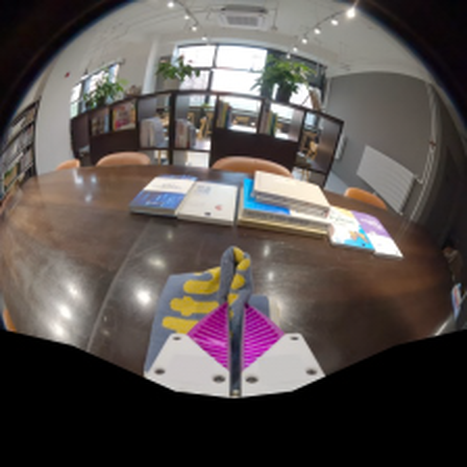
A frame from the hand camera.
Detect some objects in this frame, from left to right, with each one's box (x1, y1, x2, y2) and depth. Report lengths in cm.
1. dark wooden bookshelf: [71, 90, 344, 179]; 120.1 cm
2. orange chair: [96, 152, 150, 167]; 79.4 cm
3. book: [129, 175, 196, 217]; 50.5 cm
4. book: [177, 181, 238, 225]; 51.9 cm
5. orange chair: [213, 156, 292, 177]; 84.3 cm
6. book: [238, 190, 327, 238]; 47.1 cm
7. book: [242, 179, 329, 229]; 46.3 cm
8. book: [254, 171, 329, 217]; 49.4 cm
9. book: [329, 206, 373, 252]; 51.5 cm
10. orange chair: [344, 188, 388, 211]; 84.8 cm
11. book: [352, 211, 402, 259]; 49.3 cm

